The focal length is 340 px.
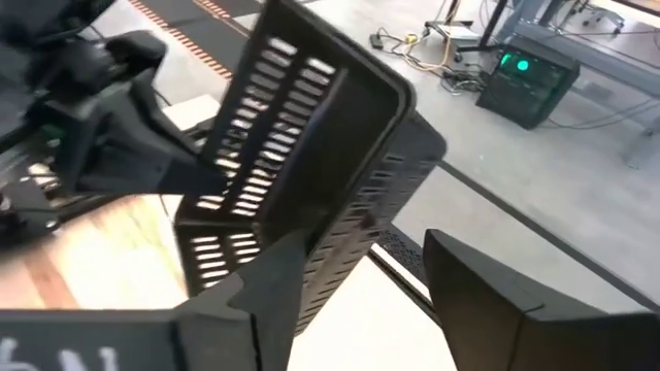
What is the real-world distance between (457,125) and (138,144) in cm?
245.8

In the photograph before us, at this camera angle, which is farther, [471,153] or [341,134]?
[471,153]

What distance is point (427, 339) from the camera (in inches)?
16.76

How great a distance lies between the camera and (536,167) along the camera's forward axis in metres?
2.20

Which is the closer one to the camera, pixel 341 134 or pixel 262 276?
pixel 262 276

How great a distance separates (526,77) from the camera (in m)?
2.32

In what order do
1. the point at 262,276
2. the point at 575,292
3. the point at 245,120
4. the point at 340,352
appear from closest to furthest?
the point at 262,276, the point at 245,120, the point at 340,352, the point at 575,292

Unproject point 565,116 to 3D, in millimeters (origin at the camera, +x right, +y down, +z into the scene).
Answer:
(1870, -562, 2677)

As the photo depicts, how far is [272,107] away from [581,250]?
6.871 feet

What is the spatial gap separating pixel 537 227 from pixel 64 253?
2.02 meters

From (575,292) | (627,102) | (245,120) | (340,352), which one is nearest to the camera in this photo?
(245,120)

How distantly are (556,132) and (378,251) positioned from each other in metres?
2.62

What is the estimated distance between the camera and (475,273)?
0.07m

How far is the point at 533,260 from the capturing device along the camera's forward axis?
1659 millimetres

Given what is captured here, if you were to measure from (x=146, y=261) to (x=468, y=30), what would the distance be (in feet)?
11.49

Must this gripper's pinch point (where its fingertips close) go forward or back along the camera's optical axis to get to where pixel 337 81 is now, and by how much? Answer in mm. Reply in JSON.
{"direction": "forward", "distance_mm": 82}

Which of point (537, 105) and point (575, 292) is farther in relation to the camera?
point (537, 105)

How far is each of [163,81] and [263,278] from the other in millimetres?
2430

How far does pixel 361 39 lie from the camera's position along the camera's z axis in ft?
9.88

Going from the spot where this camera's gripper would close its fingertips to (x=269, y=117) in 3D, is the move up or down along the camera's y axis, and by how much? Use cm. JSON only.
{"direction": "up", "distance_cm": 5.9}

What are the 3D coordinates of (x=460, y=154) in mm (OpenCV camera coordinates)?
(820, -211, 2167)

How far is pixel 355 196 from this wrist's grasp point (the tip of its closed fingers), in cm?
2.1

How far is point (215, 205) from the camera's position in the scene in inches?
8.45

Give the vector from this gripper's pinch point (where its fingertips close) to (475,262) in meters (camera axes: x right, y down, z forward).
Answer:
(0.024, 0.000, -0.029)

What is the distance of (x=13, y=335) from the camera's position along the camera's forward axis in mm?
36

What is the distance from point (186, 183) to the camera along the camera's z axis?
0.20 metres

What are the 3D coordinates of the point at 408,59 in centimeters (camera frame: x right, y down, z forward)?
(66.5, -112.8, 295.8)
